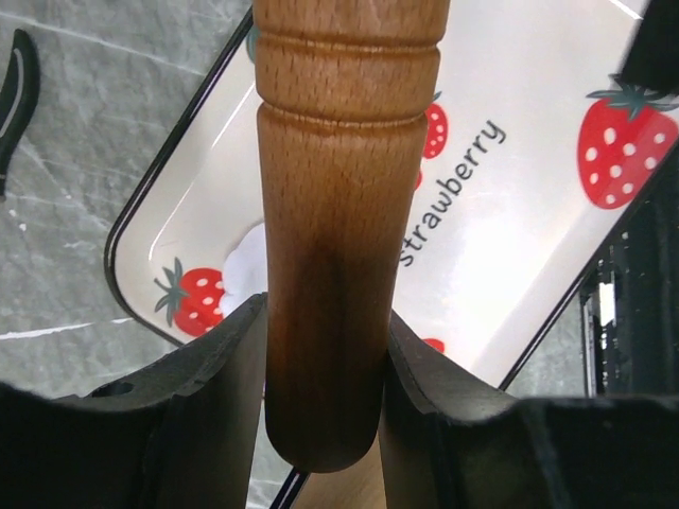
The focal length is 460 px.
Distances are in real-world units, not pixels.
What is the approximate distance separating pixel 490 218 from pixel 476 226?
0.034 ft

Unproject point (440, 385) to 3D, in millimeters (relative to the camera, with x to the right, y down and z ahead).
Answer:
(18, 23, 81)

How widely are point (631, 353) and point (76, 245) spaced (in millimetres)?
384

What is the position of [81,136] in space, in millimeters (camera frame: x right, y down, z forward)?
(-162, -74, 287)

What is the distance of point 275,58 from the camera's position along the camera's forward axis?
6.6cm

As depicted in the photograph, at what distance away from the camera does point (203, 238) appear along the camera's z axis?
0.294 metres

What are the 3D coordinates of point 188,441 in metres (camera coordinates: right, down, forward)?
(-0.022, 0.028, 0.067)

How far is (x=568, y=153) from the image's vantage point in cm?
29.8

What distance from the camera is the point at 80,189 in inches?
11.44

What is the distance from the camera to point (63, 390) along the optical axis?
0.305m

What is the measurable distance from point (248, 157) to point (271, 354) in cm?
20.9

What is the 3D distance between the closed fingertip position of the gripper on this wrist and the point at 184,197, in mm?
178

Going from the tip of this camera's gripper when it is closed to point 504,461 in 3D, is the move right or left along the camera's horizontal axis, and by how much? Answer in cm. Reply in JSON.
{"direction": "right", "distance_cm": 2.0}

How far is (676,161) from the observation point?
30.2 centimetres

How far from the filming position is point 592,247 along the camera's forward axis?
300mm

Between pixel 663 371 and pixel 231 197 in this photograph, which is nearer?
pixel 231 197

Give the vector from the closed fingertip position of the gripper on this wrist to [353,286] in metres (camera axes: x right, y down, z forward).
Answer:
(0.008, -0.012, -0.065)

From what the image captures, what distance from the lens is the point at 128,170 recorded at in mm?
290

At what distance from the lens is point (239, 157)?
0.950 feet

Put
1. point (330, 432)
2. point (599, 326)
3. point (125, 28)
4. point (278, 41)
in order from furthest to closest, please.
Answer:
point (599, 326) → point (125, 28) → point (330, 432) → point (278, 41)

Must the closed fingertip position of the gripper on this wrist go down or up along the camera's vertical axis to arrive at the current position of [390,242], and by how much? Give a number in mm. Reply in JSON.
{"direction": "up", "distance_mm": 21}

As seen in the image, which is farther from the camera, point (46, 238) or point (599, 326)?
point (599, 326)

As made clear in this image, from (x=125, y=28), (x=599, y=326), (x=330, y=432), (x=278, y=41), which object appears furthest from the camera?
(x=599, y=326)

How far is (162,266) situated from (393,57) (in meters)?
0.263

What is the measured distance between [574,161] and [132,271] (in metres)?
0.297

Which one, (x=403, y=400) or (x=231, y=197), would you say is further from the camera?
(x=231, y=197)

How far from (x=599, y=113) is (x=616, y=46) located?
43mm
